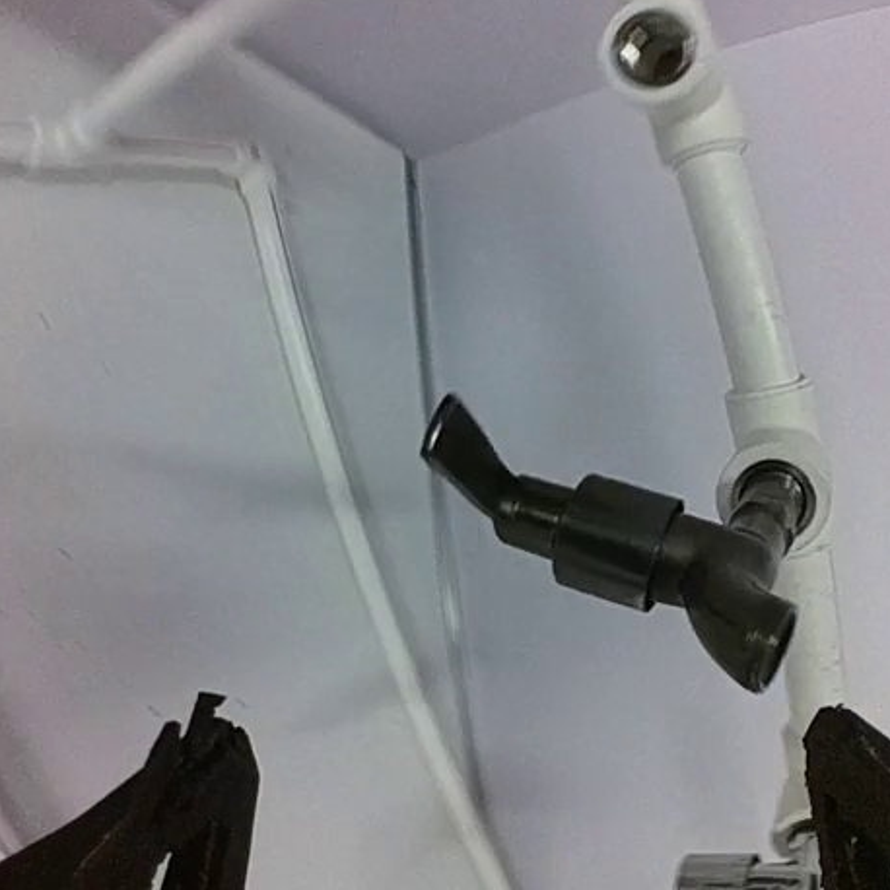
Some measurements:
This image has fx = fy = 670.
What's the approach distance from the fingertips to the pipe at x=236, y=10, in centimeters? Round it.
about 28 centimeters
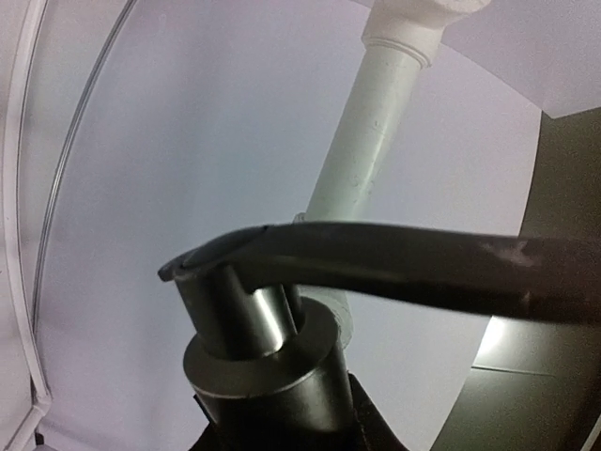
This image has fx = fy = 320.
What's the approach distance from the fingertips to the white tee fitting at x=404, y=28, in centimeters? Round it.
about 7 centimeters
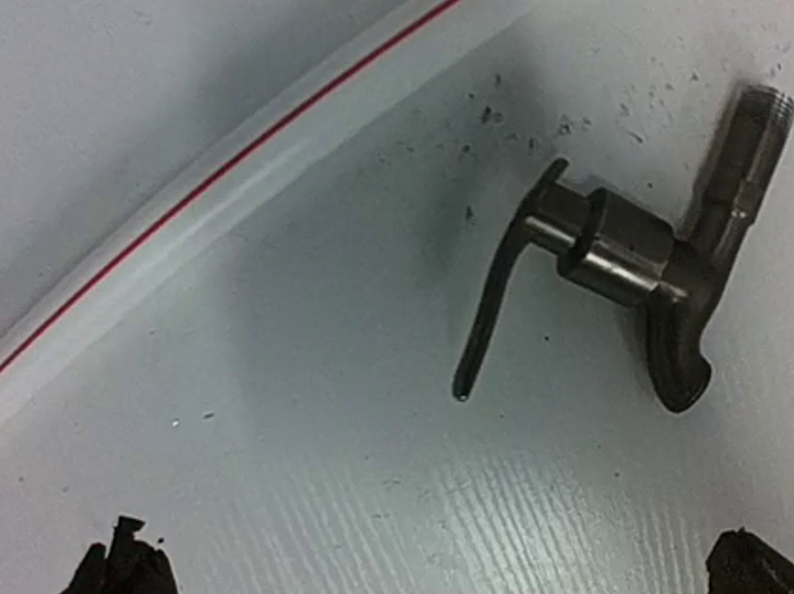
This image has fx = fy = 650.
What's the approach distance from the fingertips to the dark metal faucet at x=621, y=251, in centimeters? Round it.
about 10 centimeters
